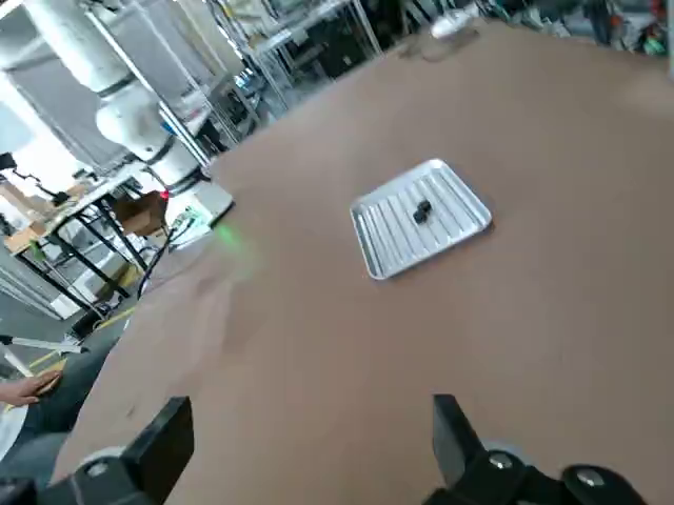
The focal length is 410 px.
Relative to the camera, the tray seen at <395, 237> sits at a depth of 673 mm.
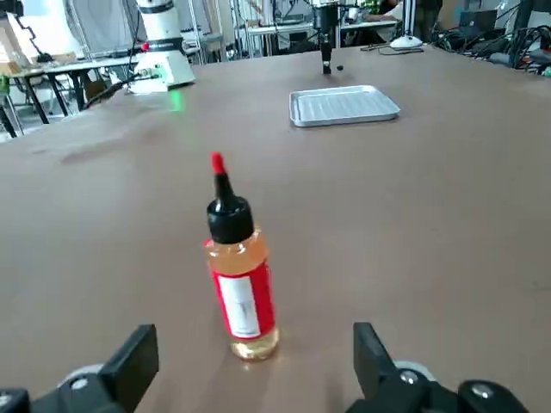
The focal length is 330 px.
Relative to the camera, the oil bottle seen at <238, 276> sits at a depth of 170 mm.
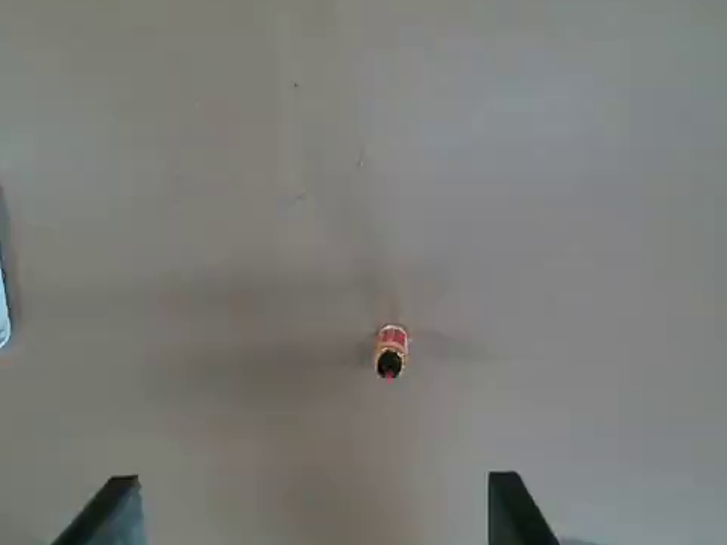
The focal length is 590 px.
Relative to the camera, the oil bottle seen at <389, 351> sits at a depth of 565 mm.
